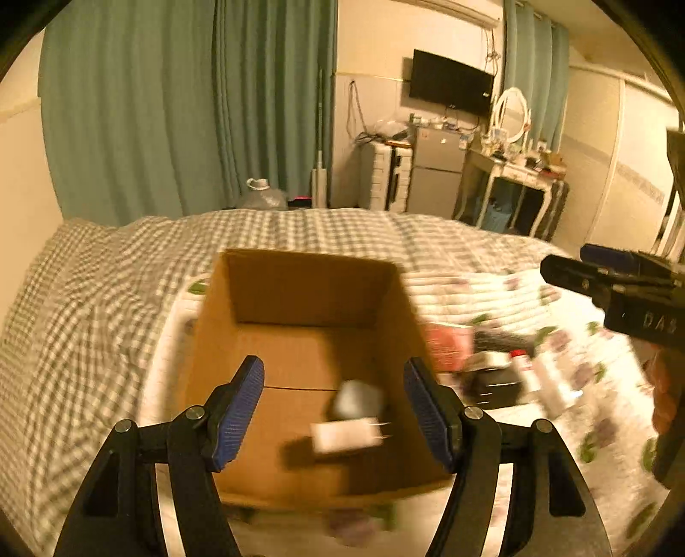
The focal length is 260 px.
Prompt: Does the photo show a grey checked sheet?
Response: Yes

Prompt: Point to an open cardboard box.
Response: (308, 295)

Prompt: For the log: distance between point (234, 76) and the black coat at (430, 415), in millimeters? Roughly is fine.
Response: Black coat not visible

